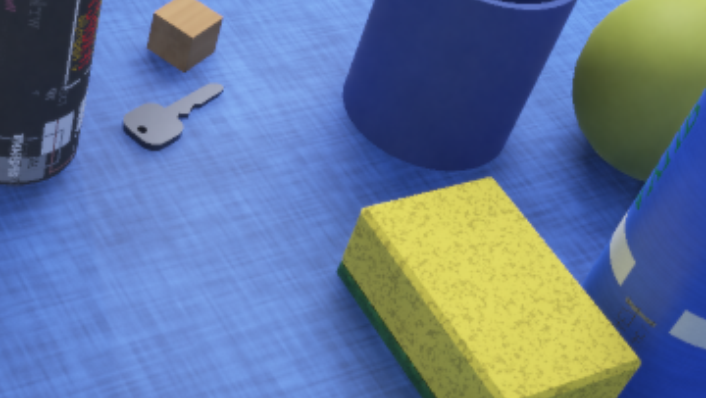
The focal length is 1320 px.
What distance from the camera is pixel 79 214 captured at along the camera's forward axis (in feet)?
1.555

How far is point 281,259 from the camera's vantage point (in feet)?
1.595

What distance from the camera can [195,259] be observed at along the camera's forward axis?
1.556 ft

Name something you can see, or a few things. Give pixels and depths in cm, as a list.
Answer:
- mug (455,44): 50.3 cm
- block (185,32): 53.4 cm
- sponge (483,318): 44.4 cm

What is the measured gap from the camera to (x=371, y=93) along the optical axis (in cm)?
53.7

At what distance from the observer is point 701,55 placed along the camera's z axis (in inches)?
20.68
